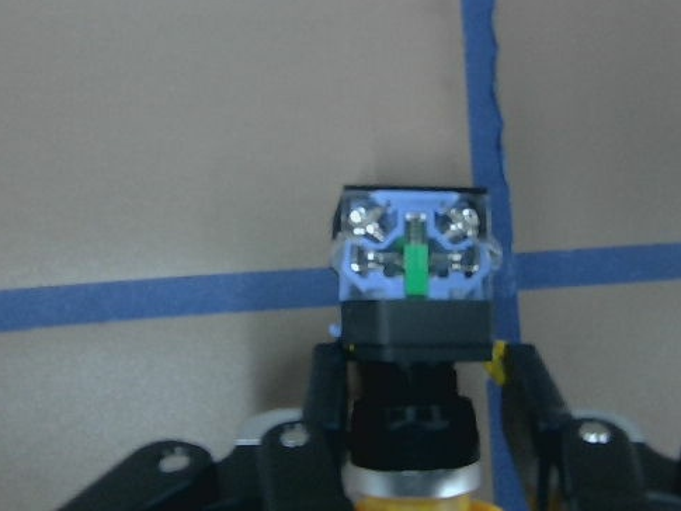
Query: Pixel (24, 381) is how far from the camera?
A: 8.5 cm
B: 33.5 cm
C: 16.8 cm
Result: C
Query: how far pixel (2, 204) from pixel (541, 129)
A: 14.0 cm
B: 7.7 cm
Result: A
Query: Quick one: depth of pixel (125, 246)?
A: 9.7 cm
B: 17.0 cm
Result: B
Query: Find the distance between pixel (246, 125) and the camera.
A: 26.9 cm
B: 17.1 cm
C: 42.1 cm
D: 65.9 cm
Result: B
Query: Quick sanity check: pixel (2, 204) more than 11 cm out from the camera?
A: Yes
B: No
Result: A
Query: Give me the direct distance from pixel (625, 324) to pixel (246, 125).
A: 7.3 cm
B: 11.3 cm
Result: B
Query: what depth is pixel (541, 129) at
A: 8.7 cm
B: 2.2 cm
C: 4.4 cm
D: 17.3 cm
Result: D
